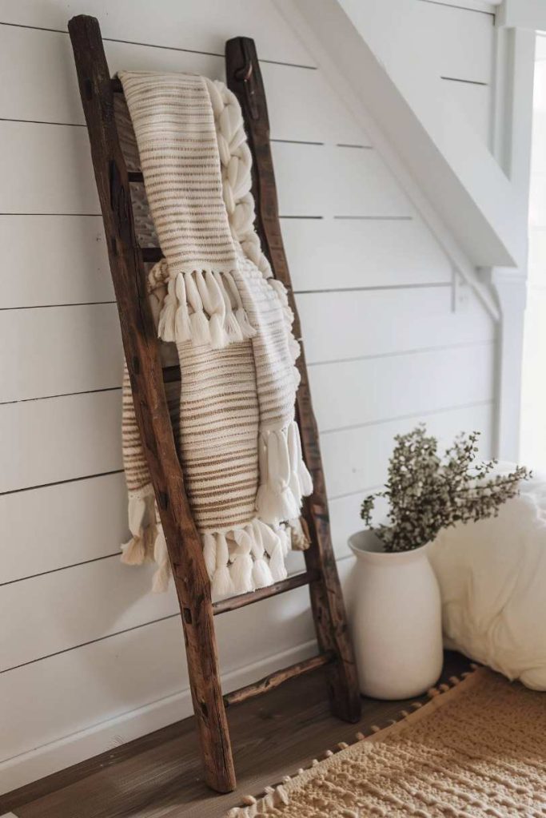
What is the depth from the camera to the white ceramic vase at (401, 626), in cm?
170.8
